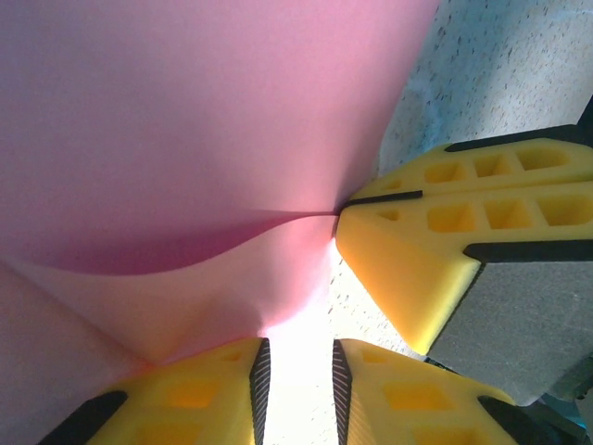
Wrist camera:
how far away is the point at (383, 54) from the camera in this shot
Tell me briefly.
8.6 centimeters or so.
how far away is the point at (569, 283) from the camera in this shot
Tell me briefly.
6.8 centimeters or so.
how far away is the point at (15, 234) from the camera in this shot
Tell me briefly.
4.6 centimeters or so.
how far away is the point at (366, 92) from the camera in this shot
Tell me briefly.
8.8 centimeters or so.
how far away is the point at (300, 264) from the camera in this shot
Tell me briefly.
10.2 centimeters or so.
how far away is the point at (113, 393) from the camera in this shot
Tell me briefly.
6.3 centimeters or so.
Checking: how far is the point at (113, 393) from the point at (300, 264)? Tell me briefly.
Roughly 5.4 centimeters in a straight line.
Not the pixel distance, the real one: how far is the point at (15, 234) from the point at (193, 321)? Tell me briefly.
That's roughly 4.1 centimeters.
